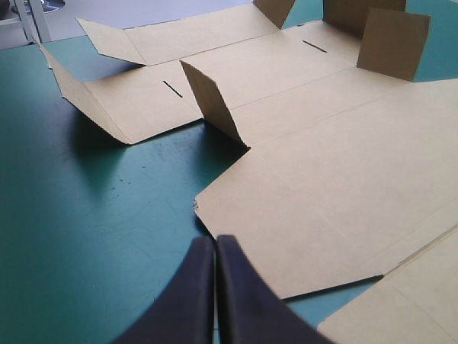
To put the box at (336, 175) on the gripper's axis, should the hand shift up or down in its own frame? down
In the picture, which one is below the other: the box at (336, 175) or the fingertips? the fingertips
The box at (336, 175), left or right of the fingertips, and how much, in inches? right: 5.3 inches
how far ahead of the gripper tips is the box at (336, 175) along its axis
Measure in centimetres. 26.8 centimetres
